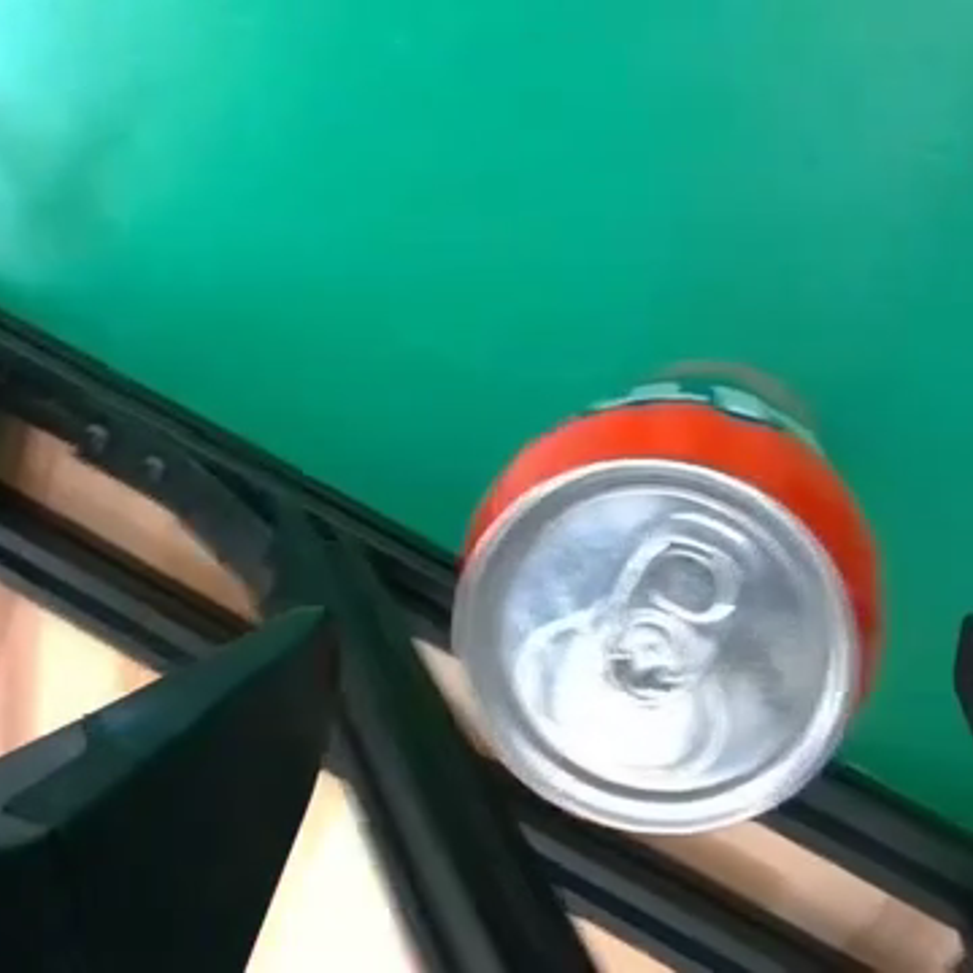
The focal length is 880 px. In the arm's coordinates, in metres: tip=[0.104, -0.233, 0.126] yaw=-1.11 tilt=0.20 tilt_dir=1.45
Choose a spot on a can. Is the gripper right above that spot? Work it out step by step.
Can: at (666, 595)
Where the gripper would land: (656, 621)
Offset right in the image ≈ 0.000 m
Offset up in the image ≈ 0.003 m
Image right, in the arm's axes = (cos(yaw), sin(yaw)) = (cos(-1.11), sin(-1.11)) = (0.445, -0.896)
Image up, in the arm's axes = (-sin(yaw), cos(yaw)) = (0.896, 0.445)
Move = offset right * image right + offset up * image up = 0.000 * (0.445, -0.896) + 0.003 * (0.896, 0.445) = (0.003, 0.001) m
Goal = tip + move = (0.104, -0.233) + (0.003, 0.001) = (0.107, -0.232) m
Distance to move = sqrt(0.003^2 + 0.001^2) = 0.003 m
Lined up (within 0.02 m)? 0.003 < 0.02, so yes
